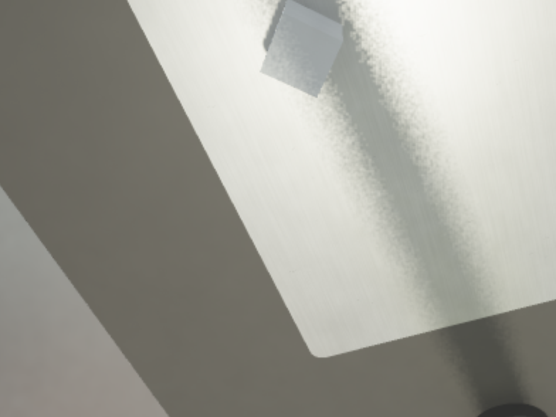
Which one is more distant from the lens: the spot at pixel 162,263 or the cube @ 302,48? The spot at pixel 162,263.
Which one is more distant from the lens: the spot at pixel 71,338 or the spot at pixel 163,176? The spot at pixel 71,338.
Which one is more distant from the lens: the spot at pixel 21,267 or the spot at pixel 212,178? The spot at pixel 21,267.
